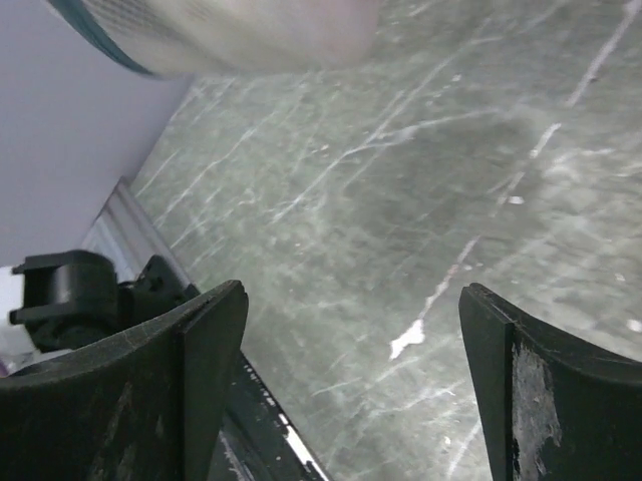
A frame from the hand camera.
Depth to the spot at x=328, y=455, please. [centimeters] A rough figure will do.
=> 35 centimeters.
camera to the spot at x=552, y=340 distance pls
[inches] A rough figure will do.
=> 3 inches.
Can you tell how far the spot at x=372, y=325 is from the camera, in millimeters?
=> 351 millimeters.
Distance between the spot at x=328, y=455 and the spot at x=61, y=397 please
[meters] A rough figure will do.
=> 0.32 meters.
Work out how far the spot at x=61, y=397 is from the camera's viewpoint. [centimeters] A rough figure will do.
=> 7 centimeters.
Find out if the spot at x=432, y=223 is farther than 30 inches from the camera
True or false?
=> False.
